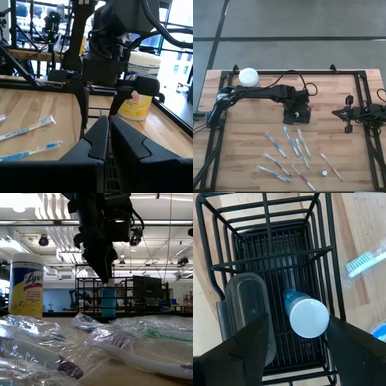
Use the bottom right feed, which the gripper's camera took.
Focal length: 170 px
Give me the depth of the white cap located at 306,315.
(A) 0.10 m
(B) 0.26 m
(C) 0.16 m
(D) 0.44 m
Answer:
(A)
